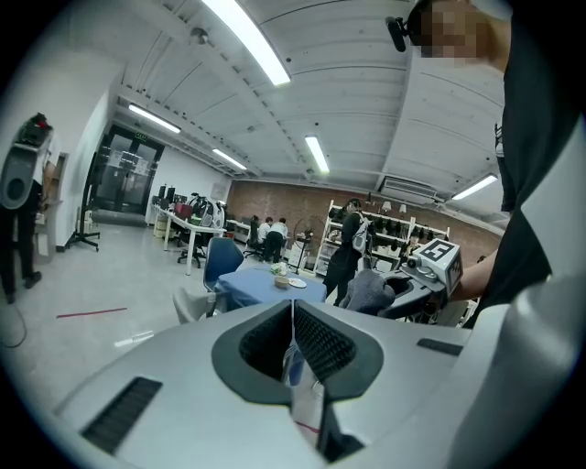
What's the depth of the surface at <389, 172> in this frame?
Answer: Estimated at 285 cm.
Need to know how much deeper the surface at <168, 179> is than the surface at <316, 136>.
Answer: 162 cm, approximately.
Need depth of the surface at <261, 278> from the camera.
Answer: Somewhere near 101 cm.
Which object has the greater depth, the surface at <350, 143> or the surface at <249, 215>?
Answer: The surface at <249, 215> is the farther one.
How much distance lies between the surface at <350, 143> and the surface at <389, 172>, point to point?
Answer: It comes to 138 cm.
